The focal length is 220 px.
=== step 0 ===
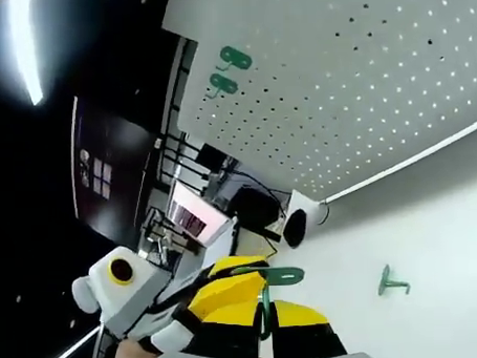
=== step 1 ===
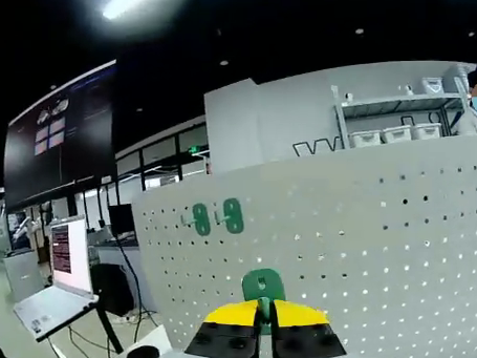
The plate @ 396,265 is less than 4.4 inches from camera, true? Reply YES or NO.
NO
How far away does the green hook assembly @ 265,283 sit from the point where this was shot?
5.0 inches
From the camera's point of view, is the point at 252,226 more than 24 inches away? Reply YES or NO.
NO
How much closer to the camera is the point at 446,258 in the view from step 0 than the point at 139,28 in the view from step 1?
60.9 inches
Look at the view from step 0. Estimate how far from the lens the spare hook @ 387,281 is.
8.8 inches
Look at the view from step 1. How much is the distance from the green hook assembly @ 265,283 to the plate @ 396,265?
6.8 inches
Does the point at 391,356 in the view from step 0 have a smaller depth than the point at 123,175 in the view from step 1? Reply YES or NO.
YES
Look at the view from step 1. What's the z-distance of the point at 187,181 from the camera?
12.4 inches
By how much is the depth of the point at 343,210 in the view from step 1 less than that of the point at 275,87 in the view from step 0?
2.8 inches
